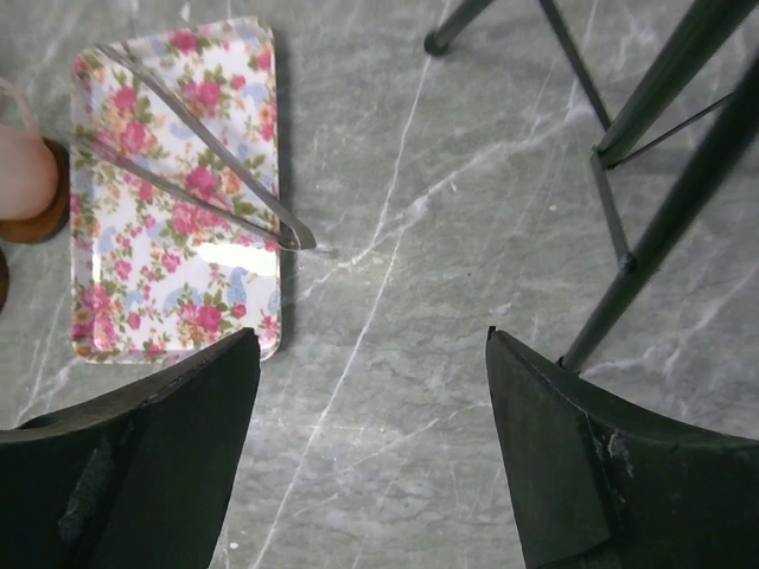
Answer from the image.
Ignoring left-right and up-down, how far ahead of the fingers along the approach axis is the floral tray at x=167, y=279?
Roughly 19.0 cm
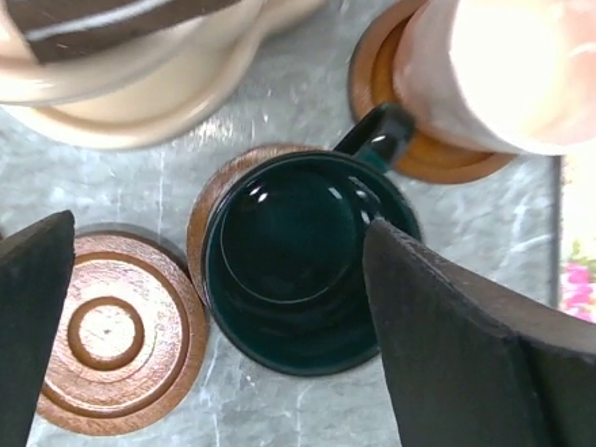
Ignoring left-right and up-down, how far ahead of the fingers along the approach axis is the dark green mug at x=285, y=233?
Roughly 7.3 cm
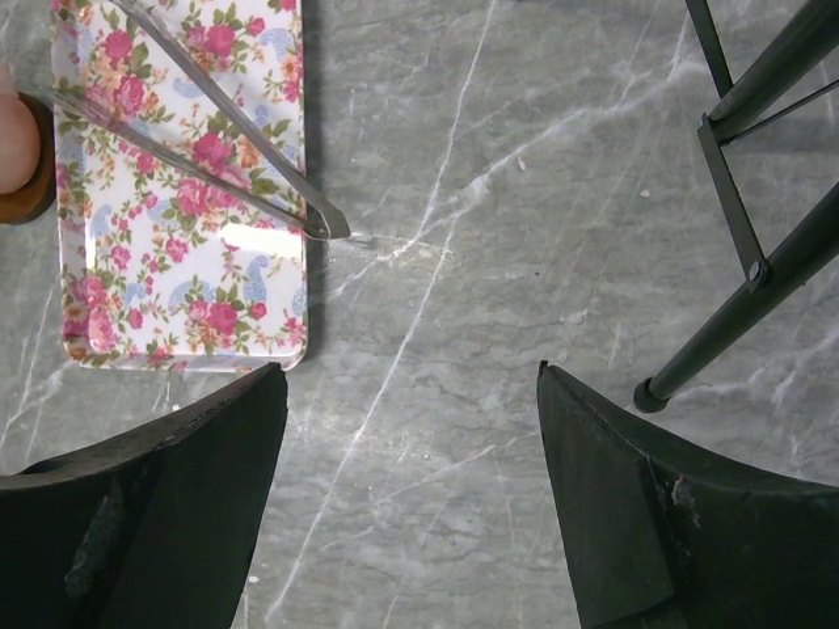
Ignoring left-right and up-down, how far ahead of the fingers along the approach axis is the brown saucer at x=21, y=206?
Roughly 24.8 cm
